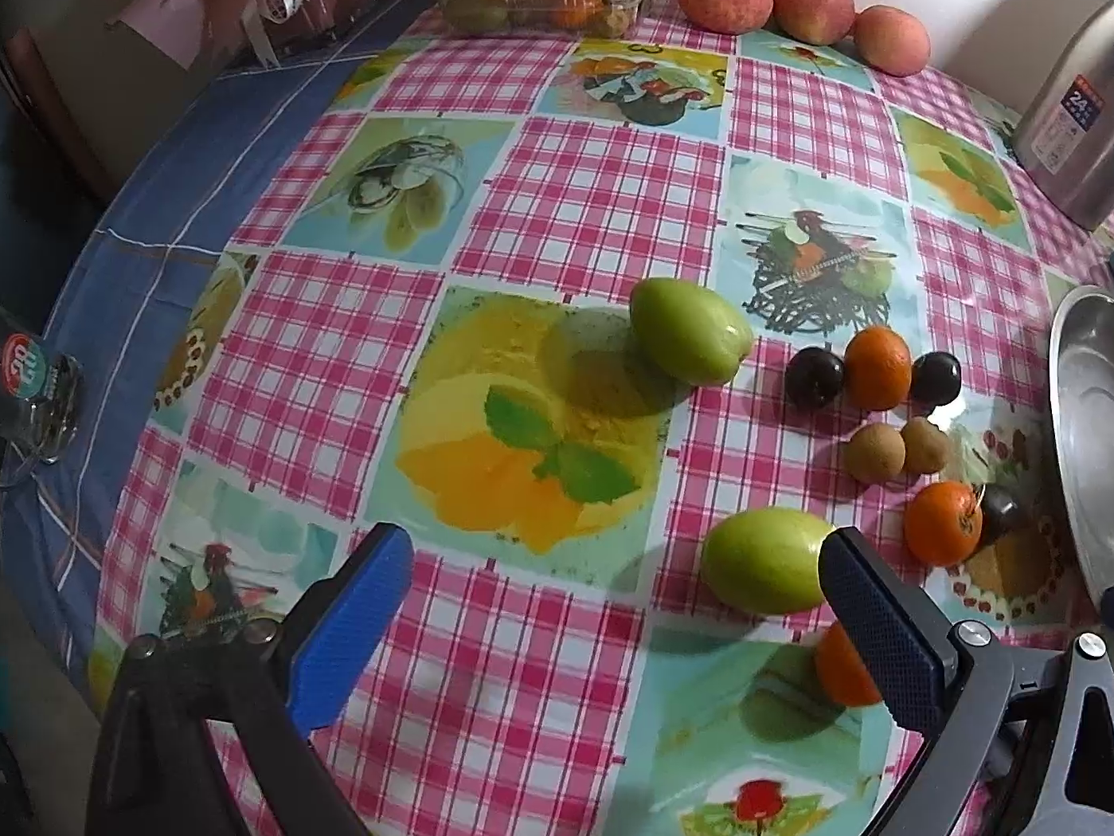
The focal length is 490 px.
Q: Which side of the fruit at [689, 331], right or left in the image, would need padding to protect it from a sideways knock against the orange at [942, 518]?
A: Right
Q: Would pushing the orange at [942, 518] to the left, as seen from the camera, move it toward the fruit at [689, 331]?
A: Yes
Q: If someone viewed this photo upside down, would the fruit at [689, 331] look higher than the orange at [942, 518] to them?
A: No
